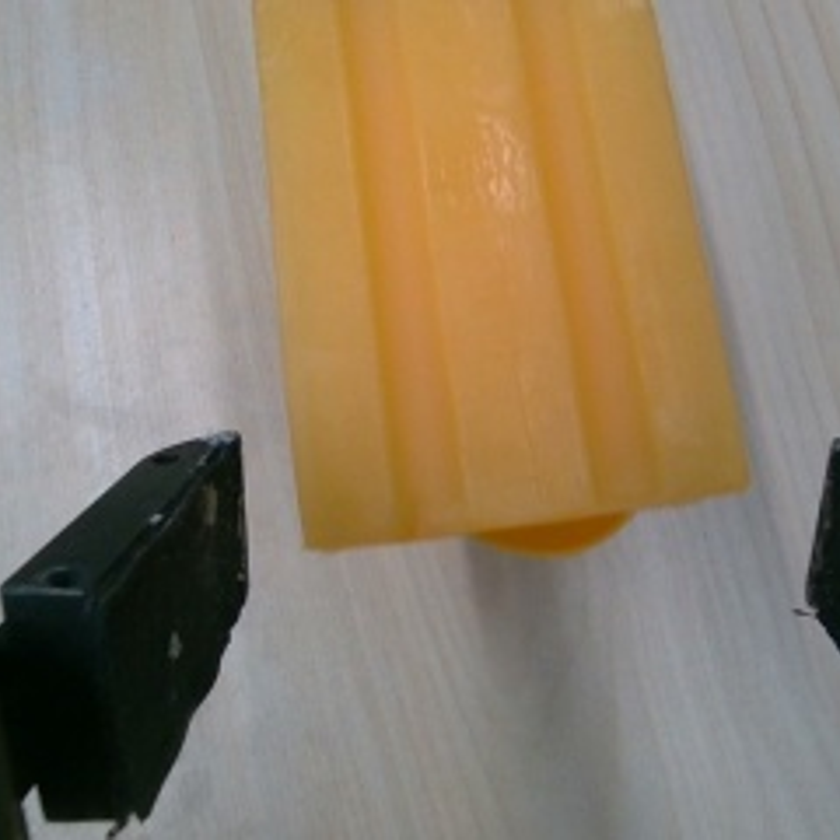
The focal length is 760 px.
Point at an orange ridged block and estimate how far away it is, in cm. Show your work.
Position in the image: (509, 393)
Opposite edges: (281, 285), (703, 250)
Size in the image = sqrt((703 - 281)^2 + (285 - 250)^2) = 423 px
Actual size: about 7.1 cm
Distance from the camera = focal length * actual size / size in the image = 760 * 7.1 / 423 = 12.8 cm
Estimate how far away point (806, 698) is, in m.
0.198
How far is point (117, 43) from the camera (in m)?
0.222
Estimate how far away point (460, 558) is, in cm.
20.1
